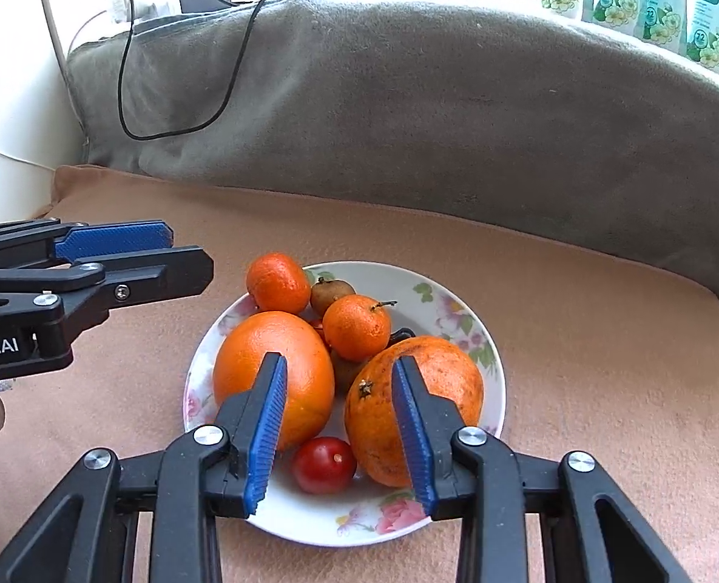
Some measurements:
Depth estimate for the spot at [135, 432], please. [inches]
8.0 inches

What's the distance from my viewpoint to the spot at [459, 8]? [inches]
7.4 inches

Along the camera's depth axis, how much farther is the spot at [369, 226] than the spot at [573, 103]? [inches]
4.6 inches

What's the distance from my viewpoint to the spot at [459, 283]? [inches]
10.7 inches

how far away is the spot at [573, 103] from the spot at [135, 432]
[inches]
14.4 inches

